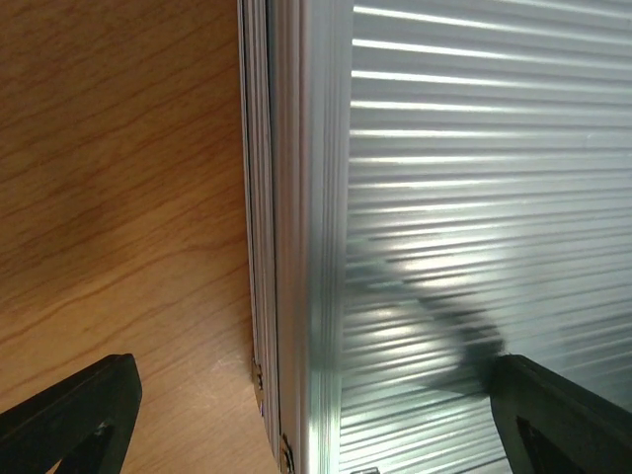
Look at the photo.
(1) camera to the point at (202, 64) distance pls
Solution: 11.3 centimetres
(2) Work out how far the point at (489, 237) is from the camera's viewpoint.
Solution: 8.8 centimetres
(3) Is the point at (15, 176) less than 6.5 centimetres away from where the picture was taken?
Solution: No
(4) Estimate the camera's range to the point at (110, 292).
Solution: 12.1 centimetres
(5) Camera distance of the point at (185, 139)?
Solution: 11.7 centimetres
(6) the point at (74, 323) further than 6.3 centimetres from cam
Solution: Yes
(7) distance camera the point at (27, 164)
Solution: 10.5 centimetres
